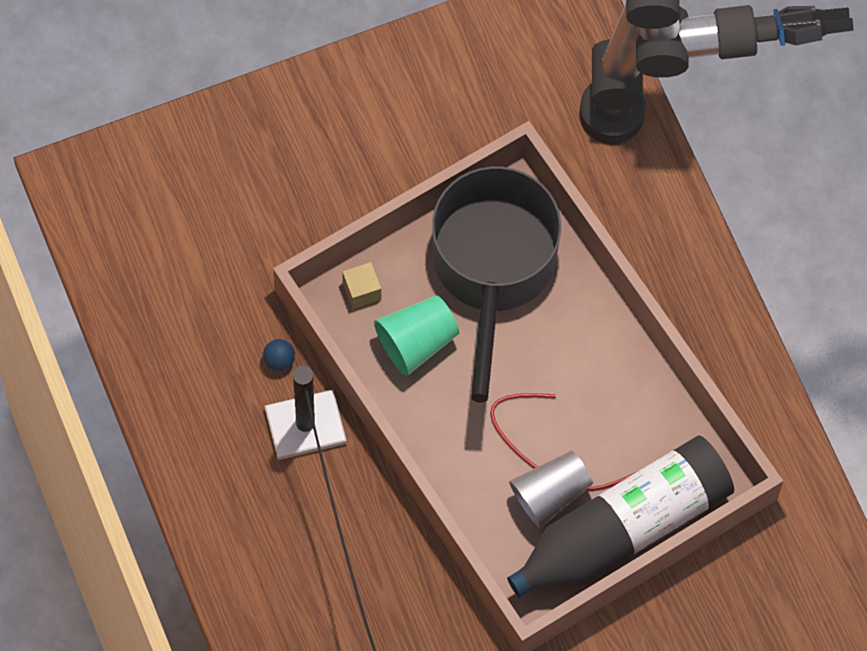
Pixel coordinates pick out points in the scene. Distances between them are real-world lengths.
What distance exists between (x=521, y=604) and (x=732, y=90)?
59.37 inches

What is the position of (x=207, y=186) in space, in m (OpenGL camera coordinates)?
(-0.303, 0.187, -5.045)

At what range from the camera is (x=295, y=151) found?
5065mm

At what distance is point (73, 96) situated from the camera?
19.917 ft

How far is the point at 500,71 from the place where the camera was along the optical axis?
16.776 ft

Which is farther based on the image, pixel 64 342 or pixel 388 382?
pixel 64 342

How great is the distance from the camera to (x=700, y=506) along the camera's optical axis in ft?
15.81

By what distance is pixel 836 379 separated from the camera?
232.60 inches

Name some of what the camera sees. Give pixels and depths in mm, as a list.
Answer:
- cup (416, 333): 4883 mm

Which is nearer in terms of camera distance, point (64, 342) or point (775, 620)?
point (775, 620)

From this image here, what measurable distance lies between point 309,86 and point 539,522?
0.71 m

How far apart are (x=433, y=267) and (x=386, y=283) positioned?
0.07 meters

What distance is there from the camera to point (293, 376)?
474.2cm

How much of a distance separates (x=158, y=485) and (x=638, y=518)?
2.063ft

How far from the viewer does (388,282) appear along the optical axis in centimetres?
499.3

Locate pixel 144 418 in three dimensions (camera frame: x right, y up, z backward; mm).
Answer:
(-379, -122, -4921)

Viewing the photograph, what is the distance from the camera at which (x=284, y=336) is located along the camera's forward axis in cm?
496.6
